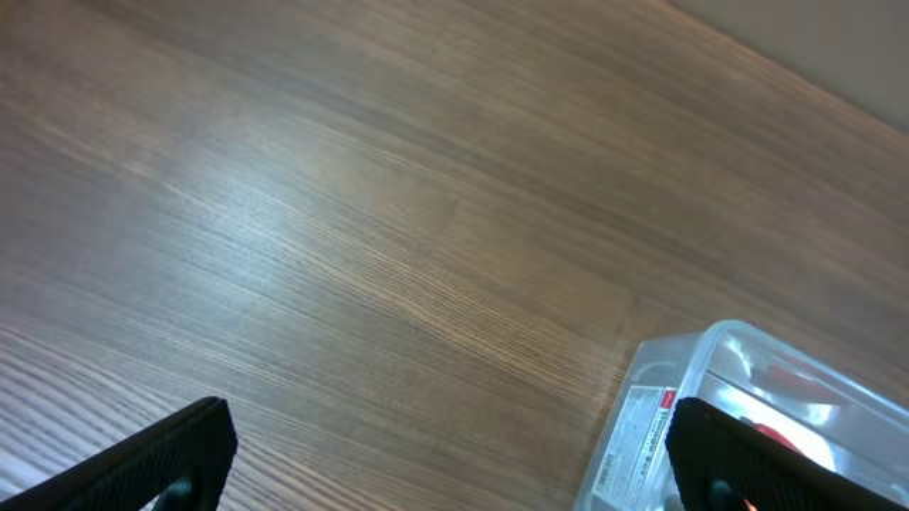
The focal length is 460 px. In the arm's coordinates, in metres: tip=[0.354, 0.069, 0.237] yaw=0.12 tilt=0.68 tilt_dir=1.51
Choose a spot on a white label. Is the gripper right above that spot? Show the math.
White label: at (635, 439)
Going straight down, the gripper lands at: (402, 373)
Error right in the picture ≈ 0.148 m
Error up in the picture ≈ -0.039 m
Picture right, in the arm's axes = (cos(yaw), sin(yaw)) = (cos(0.12), sin(0.12)) = (0.993, 0.120)
Picture up, in the arm's axes = (-sin(yaw), cos(yaw)) = (-0.120, 0.993)
Move = error right × picture right + error up × picture up = 0.148 × (0.993, 0.120) + (-0.039) × (-0.120, 0.993) = (0.152, -0.021) m
Target = tip + move = (0.354, 0.069) + (0.152, -0.021) = (0.506, 0.048) m
Length of the move = √(0.152² + (-0.021)²) = 0.153 m
Lined up (within 0.02 m)? 0.153 ≥ 0.02, so no
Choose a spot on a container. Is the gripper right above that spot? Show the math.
Container: at (730, 366)
Going straight down, the gripper lands at: (402, 373)
Error right in the picture ≈ 0.261 m
Error up in the picture ≈ 0.006 m
Picture right, in the arm's axes = (cos(yaw), sin(yaw)) = (cos(0.12), sin(0.12)) = (0.993, 0.120)
Picture up, in the arm's axes = (-sin(yaw), cos(yaw)) = (-0.120, 0.993)
Move = error right × picture right + error up × picture up = 0.261 × (0.993, 0.120) + 0.006 × (-0.120, 0.993) = (0.258, 0.037) m
Target = tip + move = (0.354, 0.069) + (0.258, 0.037) = (0.612, 0.106) m
Length of the move = √(0.258² + 0.037²) = 0.261 m
Lined up (within 0.02 m)? 0.261 ≥ 0.02, so no
